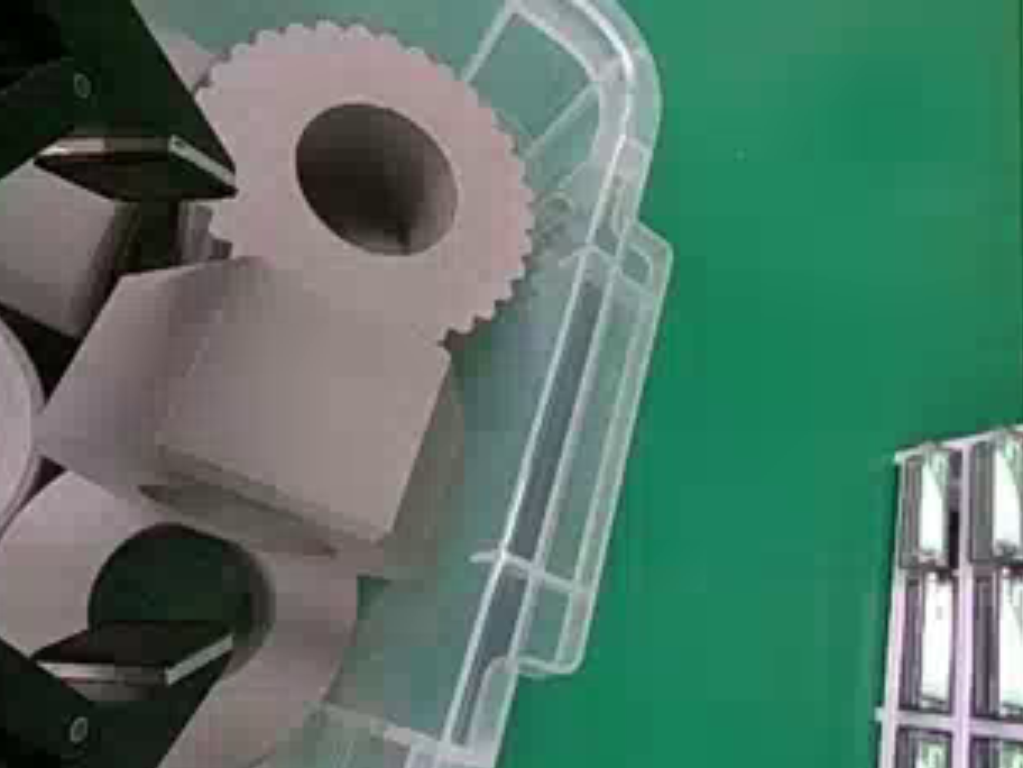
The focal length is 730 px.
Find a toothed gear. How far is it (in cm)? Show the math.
Location: (324, 69)
Edge pixels: (204, 94), (530, 247)
Span in the image = √((530 - 204)² + (247 - 94)²) = 360 px
Physical span ≈ 10.2 cm
Distance from the camera = focal length × physical span / span in the image = 730 × 10.2 / 360 = 20.7 cm
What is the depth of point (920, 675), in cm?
39.9
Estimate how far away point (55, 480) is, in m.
0.204
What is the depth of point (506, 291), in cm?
23.2
